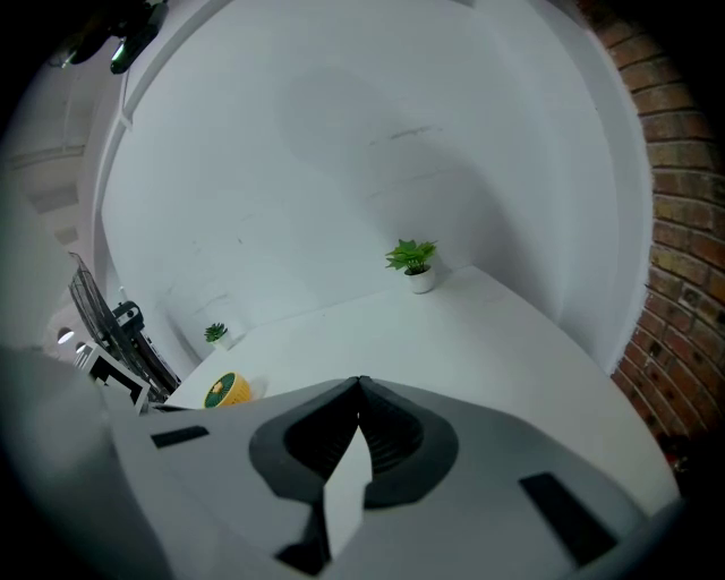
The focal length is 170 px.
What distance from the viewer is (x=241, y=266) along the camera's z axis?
41.4 centimetres

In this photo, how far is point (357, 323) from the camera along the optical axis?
1.016ft

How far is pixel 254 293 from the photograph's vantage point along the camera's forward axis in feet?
1.455

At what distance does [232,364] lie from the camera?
335 mm

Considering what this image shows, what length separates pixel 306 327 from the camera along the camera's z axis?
0.368 meters

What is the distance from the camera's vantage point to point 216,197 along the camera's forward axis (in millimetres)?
339

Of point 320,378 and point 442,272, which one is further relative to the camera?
point 442,272

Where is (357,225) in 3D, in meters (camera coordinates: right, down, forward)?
(-0.010, -0.138, 0.340)

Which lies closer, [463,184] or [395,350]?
[395,350]

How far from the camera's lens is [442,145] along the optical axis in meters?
0.253

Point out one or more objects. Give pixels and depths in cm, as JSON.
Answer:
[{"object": "fan", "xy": [228, 391], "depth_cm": 18.0}]

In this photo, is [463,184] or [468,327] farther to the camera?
[463,184]

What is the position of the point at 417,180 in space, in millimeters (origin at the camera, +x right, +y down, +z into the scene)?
(107, -217, 289)

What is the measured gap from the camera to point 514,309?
185mm

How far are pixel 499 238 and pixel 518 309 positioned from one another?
8.05 inches

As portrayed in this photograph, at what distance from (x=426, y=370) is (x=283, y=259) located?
14.92 inches

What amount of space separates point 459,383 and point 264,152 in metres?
0.534

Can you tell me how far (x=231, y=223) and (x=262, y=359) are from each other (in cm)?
35.1
